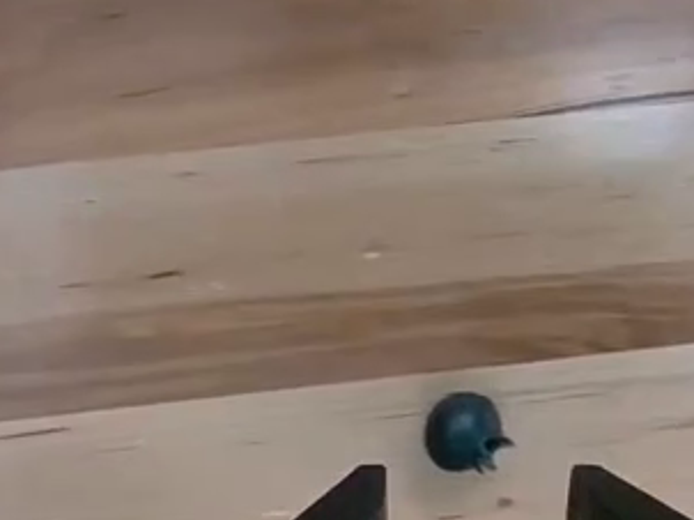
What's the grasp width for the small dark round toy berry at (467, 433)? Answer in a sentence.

I'd put it at 0.6 inches.

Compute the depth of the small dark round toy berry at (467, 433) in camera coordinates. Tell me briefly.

Maybe 5.3 inches.

